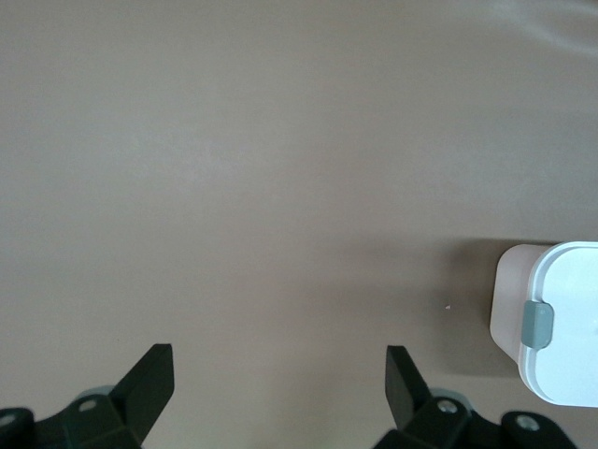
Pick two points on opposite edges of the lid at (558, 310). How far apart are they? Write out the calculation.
Actual size ≈ 22.9 cm
Endpoints: (558, 245), (558, 403)
Size in the image = 403 − 245 = 158 px
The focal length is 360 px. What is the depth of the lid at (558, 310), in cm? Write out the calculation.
Distance from the camera = focal length × actual size ÷ size in the image = 360 × 22.9 ÷ 158 = 52.2 cm
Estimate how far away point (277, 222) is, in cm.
63.6
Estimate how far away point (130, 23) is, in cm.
59.5
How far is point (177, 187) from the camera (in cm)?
62.5
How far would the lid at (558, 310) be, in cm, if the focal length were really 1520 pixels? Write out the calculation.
Distance from the camera = focal length × actual size ÷ size in the image = 1520 × 22.9 ÷ 158 = 220.3 cm
